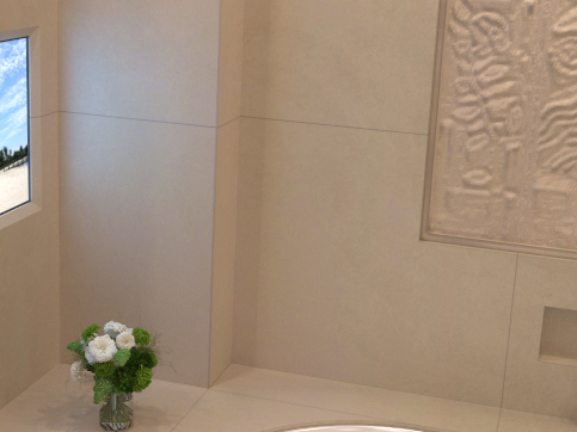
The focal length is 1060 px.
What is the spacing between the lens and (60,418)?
2222mm

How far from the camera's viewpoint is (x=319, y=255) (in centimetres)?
241

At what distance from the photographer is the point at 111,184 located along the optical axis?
234 cm

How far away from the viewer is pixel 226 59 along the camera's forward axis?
2.24 meters

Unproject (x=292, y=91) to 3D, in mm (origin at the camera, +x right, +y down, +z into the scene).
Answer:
(8, -275, 2328)

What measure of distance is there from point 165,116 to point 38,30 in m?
0.32

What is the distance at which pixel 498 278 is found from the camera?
2303mm

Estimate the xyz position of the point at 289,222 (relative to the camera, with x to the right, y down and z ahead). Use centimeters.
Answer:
(0, 1, 241)

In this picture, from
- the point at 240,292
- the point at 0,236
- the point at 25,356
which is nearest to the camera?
the point at 0,236

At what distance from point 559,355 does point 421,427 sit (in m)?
0.36

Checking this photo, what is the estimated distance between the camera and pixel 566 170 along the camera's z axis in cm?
223

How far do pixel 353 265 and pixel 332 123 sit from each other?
326mm

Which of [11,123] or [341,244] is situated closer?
[11,123]

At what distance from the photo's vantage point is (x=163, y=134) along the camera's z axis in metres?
2.27

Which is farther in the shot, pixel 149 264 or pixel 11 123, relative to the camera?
pixel 149 264

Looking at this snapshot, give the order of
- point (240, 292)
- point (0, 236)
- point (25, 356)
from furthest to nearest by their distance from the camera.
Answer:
point (240, 292)
point (25, 356)
point (0, 236)

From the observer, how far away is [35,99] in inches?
88.2

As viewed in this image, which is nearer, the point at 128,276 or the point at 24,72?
the point at 24,72

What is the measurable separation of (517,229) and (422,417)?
18.0 inches

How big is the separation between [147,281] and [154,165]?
0.88 feet

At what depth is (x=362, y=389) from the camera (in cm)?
243

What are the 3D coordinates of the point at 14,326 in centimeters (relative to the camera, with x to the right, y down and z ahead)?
(-59, 24, 227)

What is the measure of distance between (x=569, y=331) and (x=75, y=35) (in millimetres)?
1252
